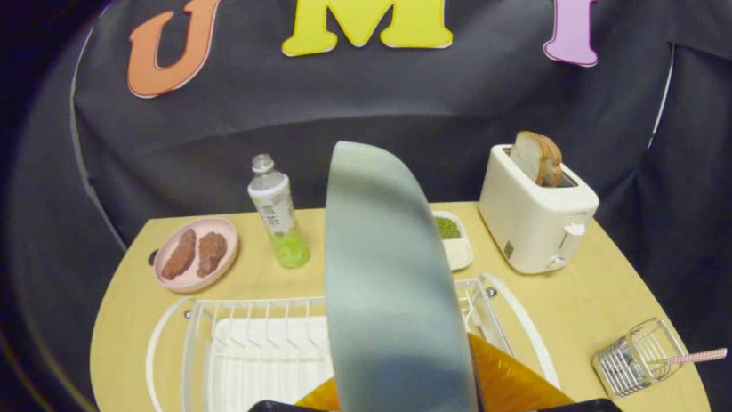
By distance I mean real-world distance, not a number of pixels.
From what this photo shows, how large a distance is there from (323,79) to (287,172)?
261 mm

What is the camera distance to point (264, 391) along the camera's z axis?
0.28m

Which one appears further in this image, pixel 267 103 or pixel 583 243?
pixel 267 103

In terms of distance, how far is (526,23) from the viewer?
439 mm

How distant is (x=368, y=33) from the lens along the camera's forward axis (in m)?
0.49

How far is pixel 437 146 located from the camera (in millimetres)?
646

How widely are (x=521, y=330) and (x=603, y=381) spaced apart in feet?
0.53

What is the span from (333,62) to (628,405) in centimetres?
86.0

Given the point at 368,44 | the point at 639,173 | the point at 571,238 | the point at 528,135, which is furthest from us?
the point at 639,173

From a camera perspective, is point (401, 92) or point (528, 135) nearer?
point (528, 135)

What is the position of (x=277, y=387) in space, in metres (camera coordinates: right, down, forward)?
(-0.137, 0.262, 0.291)

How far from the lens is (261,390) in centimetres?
28.7

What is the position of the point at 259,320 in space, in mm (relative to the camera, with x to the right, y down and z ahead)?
(-174, 189, 382)

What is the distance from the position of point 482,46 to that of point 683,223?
82.2 centimetres

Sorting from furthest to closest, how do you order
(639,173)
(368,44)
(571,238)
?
1. (639,173)
2. (368,44)
3. (571,238)

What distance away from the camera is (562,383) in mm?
237

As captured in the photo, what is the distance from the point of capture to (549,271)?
1.379 ft

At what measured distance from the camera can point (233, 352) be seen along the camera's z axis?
33.5 centimetres

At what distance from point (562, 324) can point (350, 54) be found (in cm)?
68.8

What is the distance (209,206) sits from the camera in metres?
0.72

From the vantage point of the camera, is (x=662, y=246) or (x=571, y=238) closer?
(x=571, y=238)

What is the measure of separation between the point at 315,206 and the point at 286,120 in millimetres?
260

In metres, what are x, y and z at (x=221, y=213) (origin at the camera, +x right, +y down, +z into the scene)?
(-0.415, 0.013, 0.733)
